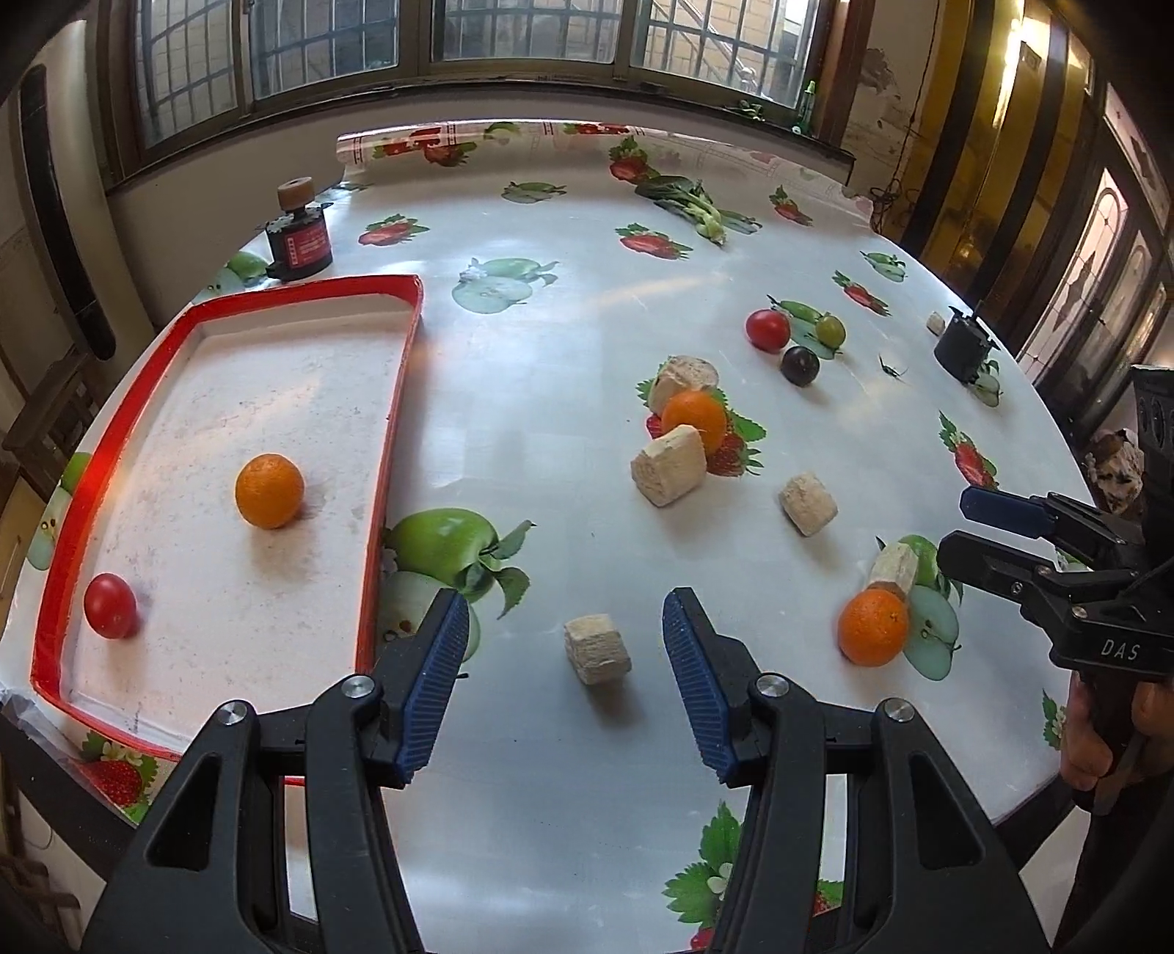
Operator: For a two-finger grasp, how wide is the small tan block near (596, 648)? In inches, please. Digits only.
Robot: 0.8
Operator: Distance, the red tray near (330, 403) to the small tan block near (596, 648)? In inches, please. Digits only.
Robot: 7.8
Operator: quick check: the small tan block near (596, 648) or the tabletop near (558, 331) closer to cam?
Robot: small tan block
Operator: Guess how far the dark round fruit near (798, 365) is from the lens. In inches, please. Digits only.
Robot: 10.8
